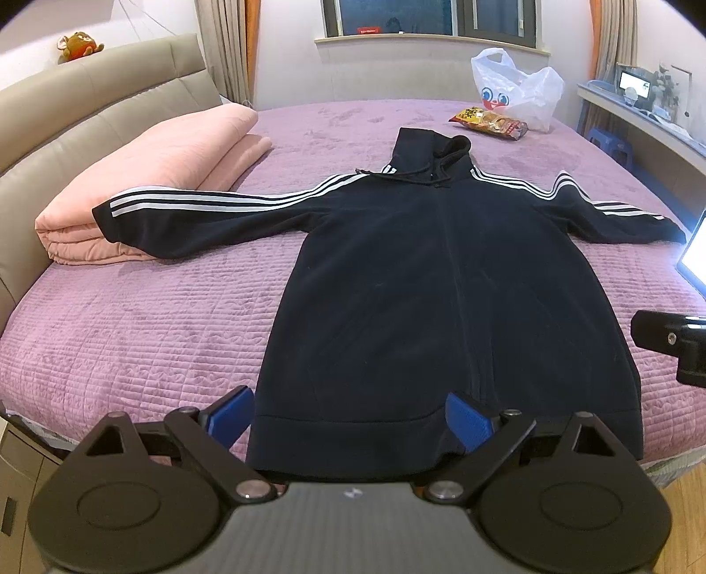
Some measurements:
Locate the hoodie and estimate the distance from the camera (cm). (Use 'unknown' if it's out of view.) x=441, y=283, 44.4 centimeters
is the surface at x=380, y=299 nearer to camera compared to the surface at x=453, y=73
Return a boolean. True
What is the depth value of the surface at x=292, y=324 in cm? Use a full sentence. From the look of it, the surface at x=292, y=324 is 40.9 centimeters from the camera.
